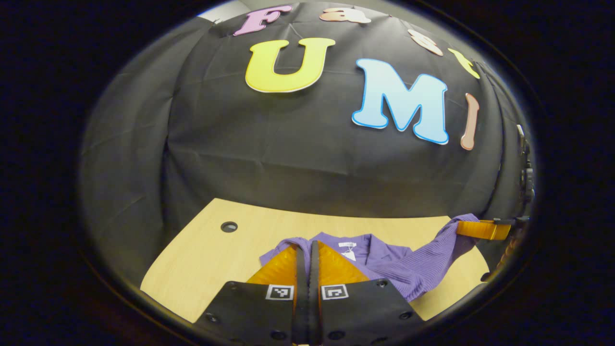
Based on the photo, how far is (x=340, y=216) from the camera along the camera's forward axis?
1.952 feet

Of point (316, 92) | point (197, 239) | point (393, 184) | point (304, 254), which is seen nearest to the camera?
point (304, 254)

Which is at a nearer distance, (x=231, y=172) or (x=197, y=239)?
(x=197, y=239)

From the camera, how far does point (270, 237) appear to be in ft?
1.421

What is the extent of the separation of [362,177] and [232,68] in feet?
2.437

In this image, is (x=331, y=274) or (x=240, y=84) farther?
(x=240, y=84)

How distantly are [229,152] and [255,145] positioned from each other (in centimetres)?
12.1

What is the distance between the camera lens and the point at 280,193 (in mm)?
582

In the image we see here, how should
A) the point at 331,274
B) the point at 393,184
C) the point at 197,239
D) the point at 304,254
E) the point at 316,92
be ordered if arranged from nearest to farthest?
the point at 331,274 → the point at 304,254 → the point at 197,239 → the point at 316,92 → the point at 393,184

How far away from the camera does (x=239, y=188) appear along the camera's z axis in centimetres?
60.1

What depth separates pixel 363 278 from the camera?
75 millimetres

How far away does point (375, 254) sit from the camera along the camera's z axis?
0.376 meters

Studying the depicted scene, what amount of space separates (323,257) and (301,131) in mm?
459

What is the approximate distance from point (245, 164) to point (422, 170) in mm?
706

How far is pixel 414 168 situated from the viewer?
494 millimetres

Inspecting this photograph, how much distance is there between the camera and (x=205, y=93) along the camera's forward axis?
47.8 cm

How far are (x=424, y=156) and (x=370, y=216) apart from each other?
1.194 ft

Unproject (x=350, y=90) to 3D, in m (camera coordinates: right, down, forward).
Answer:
(0.146, -0.333, 0.432)

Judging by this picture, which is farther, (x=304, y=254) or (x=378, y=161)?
(x=378, y=161)

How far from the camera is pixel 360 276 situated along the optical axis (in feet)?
0.257

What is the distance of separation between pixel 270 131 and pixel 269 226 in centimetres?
37.0

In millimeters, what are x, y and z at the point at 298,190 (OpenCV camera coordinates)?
(-31, 59, 567)

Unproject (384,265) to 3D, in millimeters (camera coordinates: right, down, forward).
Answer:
(222, 290, 332)
